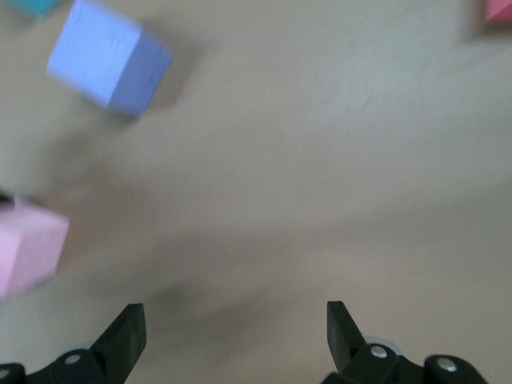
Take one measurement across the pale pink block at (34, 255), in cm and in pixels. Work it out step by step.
Actual size ≈ 8.2 cm
Edge pixels: (34, 205), (34, 284)
Size in the image = 284 − 205 = 79 px
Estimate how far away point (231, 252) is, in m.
0.301
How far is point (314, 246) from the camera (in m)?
0.292
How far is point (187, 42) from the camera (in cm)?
28.6
